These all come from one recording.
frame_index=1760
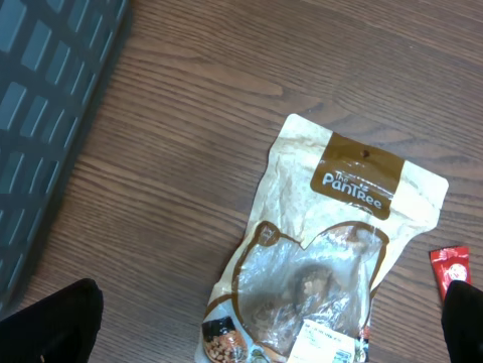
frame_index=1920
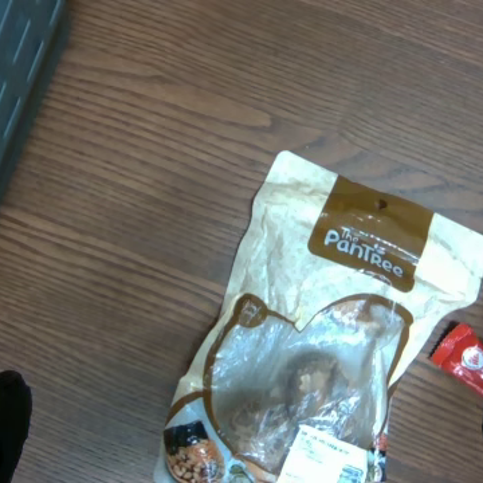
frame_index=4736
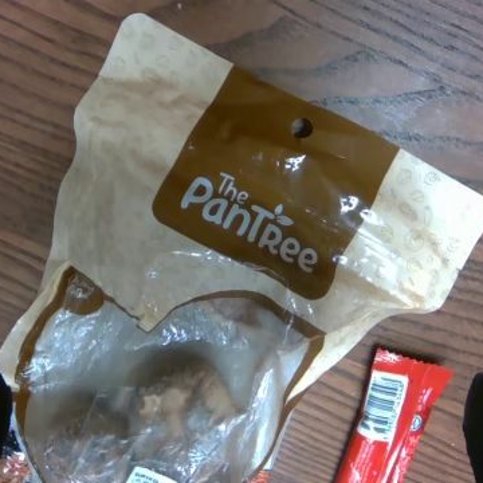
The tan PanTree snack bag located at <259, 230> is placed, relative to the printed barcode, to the left in this shot.
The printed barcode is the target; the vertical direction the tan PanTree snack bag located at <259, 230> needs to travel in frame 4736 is down.
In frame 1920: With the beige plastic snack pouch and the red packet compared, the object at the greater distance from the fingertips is the red packet.
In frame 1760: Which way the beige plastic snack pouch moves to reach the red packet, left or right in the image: right.
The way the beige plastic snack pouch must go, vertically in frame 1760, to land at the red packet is down.
